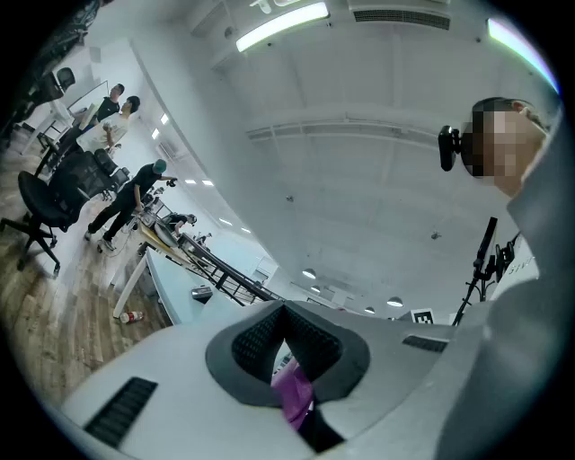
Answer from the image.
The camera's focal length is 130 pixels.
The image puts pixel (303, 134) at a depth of 212 centimetres.
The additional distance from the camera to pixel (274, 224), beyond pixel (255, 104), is 227 centimetres.
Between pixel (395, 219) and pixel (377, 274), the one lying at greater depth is pixel (377, 274).
